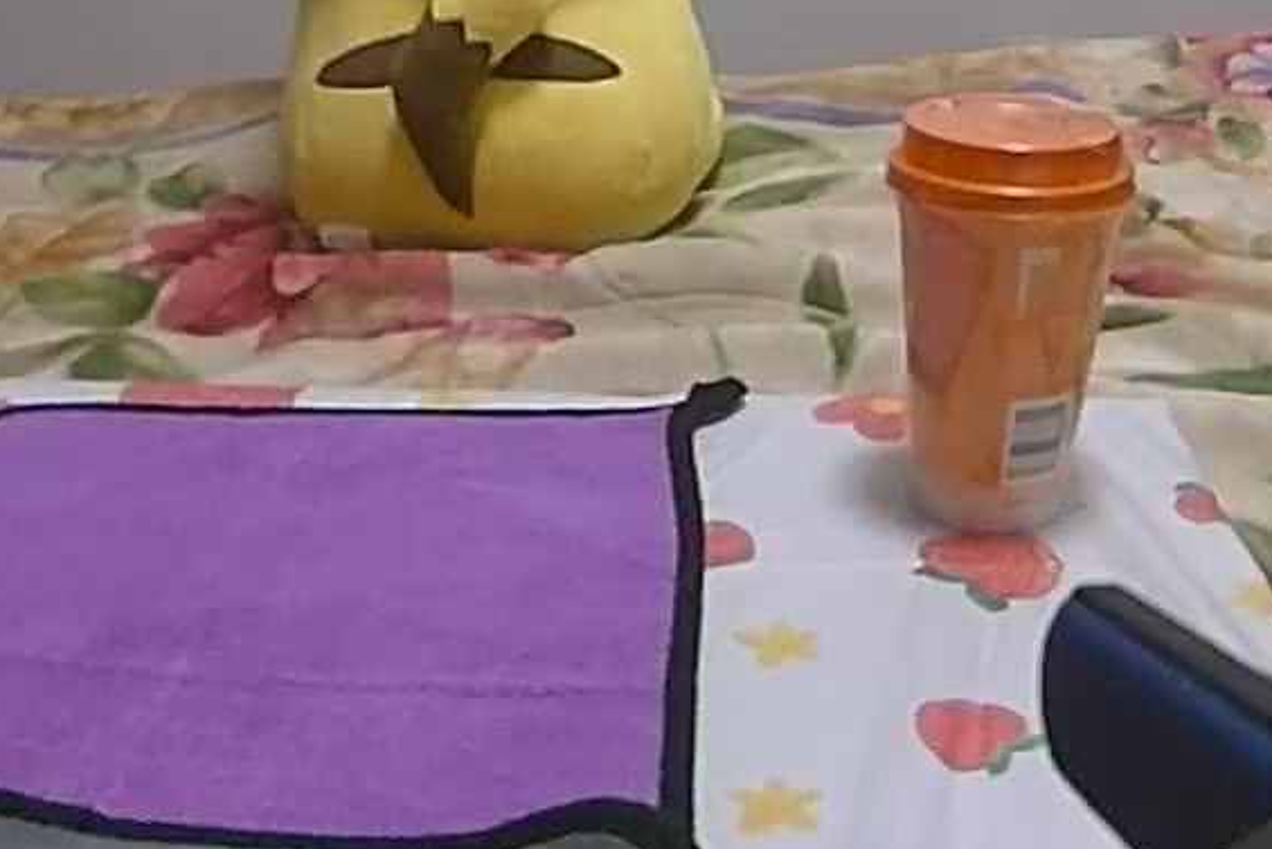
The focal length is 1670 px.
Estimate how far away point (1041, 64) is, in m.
1.085
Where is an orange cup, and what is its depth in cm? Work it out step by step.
Location: (1007, 314)
Edge pixels: (901, 314), (1102, 314)
Span in pixels = 1102 − 901 = 201 px
Physical span ≈ 6.6 cm
Distance = focal length × physical span ÷ span in pixels = 1670 × 6.6 ÷ 201 = 54.8 cm
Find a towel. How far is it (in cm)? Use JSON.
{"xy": [316, 606], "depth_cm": 50.1}
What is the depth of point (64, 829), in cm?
38.0
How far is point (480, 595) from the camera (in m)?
0.505
